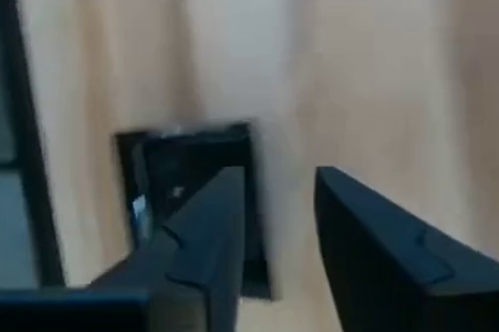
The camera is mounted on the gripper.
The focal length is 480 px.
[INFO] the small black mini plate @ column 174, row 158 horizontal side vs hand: left
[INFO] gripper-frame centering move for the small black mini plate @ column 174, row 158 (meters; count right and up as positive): [-0.037, -0.033]
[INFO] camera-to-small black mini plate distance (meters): 0.193
